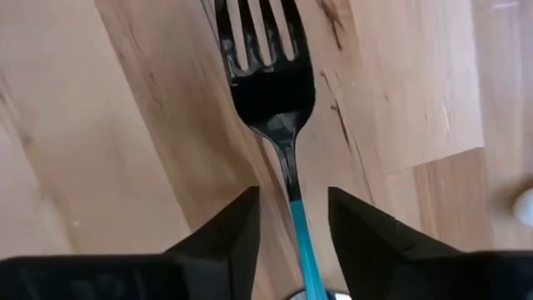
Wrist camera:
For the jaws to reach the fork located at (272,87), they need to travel 0.4 in to the left, 1.7 in up and 0.1 in back.
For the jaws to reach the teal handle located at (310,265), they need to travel 0.2 in to the right, 0.9 in down and 0.5 in back.
